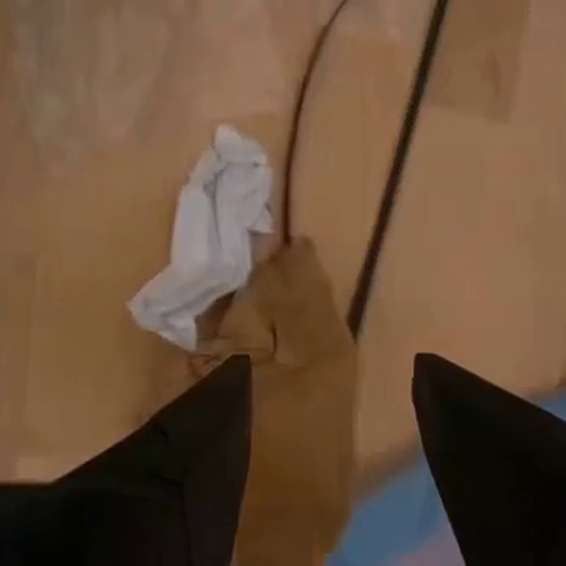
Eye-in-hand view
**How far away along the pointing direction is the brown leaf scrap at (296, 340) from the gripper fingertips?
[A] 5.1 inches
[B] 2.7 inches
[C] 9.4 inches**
B

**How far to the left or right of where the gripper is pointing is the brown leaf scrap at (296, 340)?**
left by 0.3 inches

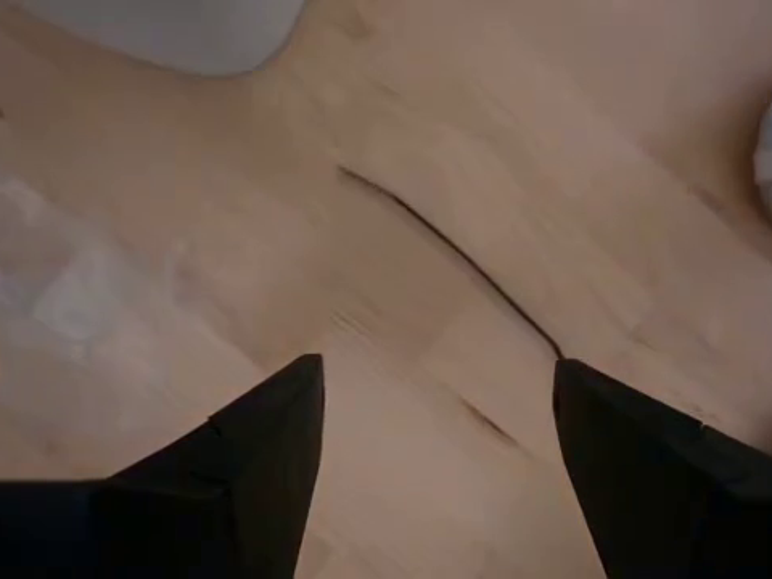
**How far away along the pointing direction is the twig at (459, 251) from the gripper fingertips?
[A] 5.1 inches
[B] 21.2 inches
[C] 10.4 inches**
A

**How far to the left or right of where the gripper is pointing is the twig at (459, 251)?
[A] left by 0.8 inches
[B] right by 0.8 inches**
B

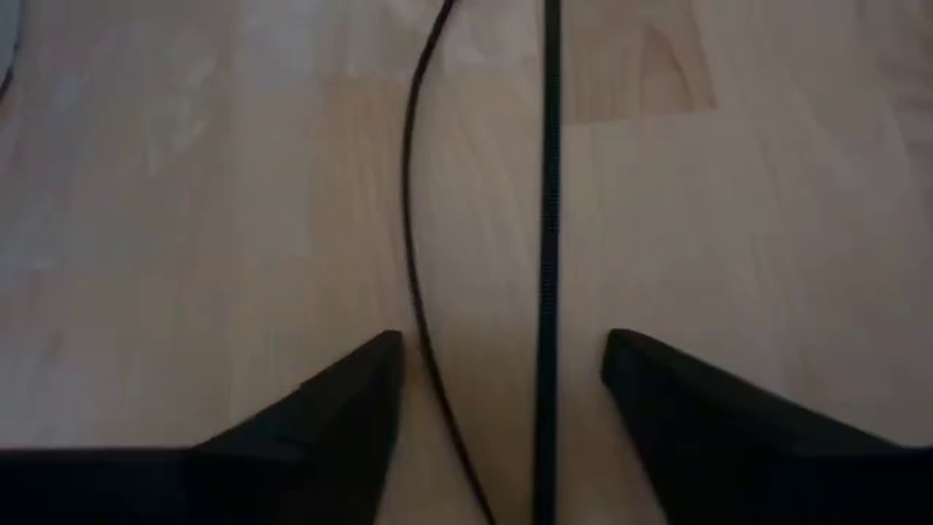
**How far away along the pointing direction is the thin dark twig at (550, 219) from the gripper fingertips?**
0.3 inches

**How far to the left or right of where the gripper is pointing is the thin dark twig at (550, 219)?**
right by 0.3 inches

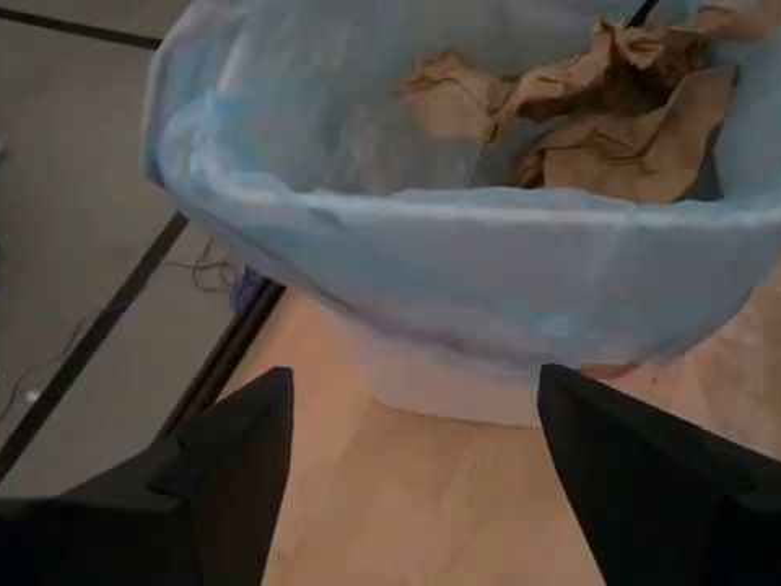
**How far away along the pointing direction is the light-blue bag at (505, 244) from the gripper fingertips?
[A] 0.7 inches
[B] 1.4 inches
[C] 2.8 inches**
C

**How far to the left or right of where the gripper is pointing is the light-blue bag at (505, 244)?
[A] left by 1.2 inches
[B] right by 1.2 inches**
B

